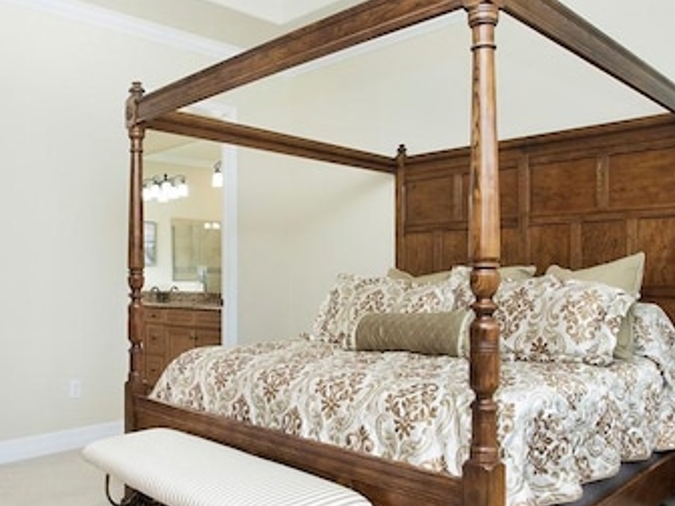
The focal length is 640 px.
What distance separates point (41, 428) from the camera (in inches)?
154

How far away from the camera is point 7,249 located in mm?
3833

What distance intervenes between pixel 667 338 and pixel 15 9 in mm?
4123

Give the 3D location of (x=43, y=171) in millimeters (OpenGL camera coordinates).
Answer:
(-1887, 520, -4012)

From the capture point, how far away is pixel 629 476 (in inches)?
100

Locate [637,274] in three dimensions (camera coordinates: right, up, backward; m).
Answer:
(1.47, -0.11, -3.22)

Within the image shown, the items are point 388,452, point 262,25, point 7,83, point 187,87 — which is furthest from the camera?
point 262,25

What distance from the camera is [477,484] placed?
68.6 inches

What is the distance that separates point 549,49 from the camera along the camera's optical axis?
13.0ft

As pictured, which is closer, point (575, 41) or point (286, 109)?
point (575, 41)

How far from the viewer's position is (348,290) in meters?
3.73

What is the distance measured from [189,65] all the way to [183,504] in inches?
143

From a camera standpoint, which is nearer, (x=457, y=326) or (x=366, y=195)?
(x=457, y=326)

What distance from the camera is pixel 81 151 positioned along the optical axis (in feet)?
13.8

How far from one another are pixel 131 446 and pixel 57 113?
2.54 m

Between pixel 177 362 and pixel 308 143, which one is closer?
pixel 177 362

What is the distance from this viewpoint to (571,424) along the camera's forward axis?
2245 millimetres

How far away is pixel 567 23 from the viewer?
2.12m

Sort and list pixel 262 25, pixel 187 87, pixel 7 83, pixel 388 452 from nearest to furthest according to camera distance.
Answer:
pixel 388 452 < pixel 187 87 < pixel 7 83 < pixel 262 25

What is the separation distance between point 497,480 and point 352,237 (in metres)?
3.29

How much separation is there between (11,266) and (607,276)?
3.42 meters

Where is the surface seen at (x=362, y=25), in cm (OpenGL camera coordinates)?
(8, 71, -204)

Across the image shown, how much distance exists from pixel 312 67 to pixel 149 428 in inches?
135
